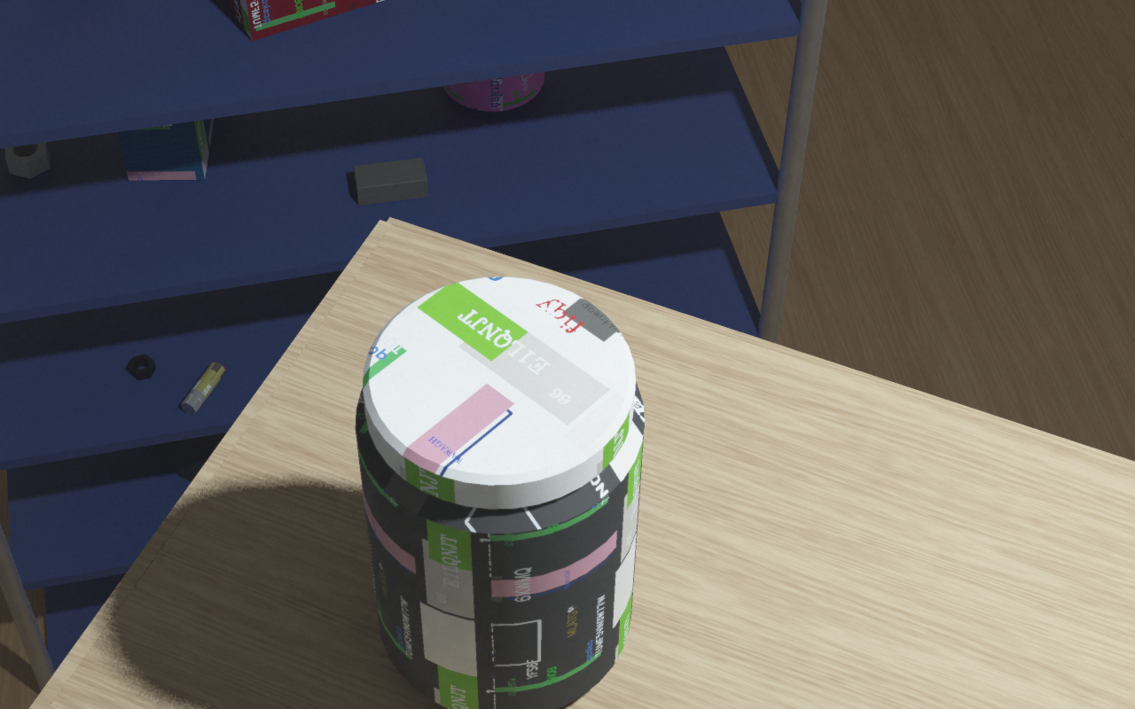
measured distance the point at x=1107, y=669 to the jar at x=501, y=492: 233 millimetres
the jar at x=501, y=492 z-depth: 513 millimetres
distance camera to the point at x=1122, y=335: 2125 millimetres
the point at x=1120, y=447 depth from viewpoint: 2019 millimetres
